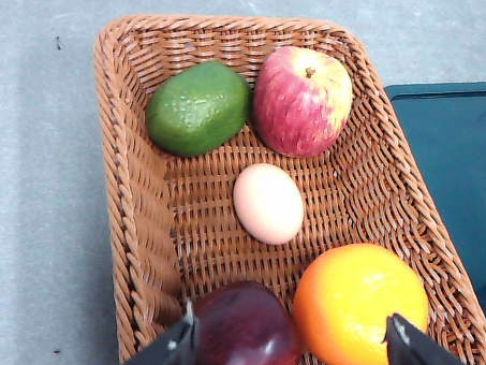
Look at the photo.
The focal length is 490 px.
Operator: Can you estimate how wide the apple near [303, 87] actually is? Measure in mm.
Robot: 67 mm
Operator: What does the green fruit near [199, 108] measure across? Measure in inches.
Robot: 2.1 in
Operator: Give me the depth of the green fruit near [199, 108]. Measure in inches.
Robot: 12.5 in
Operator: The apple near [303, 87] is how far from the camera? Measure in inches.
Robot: 12.7 in
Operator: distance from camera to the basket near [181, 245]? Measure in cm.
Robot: 32.2 cm
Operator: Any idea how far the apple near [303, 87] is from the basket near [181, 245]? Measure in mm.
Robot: 132 mm
